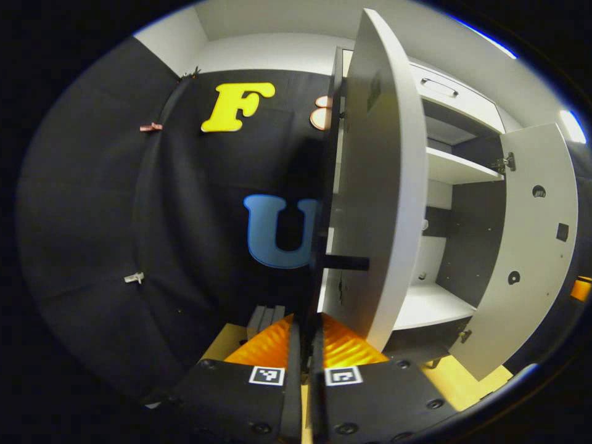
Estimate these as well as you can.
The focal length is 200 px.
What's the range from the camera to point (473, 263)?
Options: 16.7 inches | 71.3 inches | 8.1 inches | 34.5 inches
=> 8.1 inches
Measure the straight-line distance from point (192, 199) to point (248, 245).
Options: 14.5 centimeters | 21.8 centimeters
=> 21.8 centimeters
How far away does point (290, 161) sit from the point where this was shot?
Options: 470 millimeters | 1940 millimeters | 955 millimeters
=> 470 millimeters
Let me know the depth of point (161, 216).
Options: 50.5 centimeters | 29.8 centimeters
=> 50.5 centimeters
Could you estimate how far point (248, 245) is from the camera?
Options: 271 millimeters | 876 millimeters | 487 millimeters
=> 487 millimeters
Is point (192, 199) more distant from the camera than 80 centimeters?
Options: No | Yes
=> No
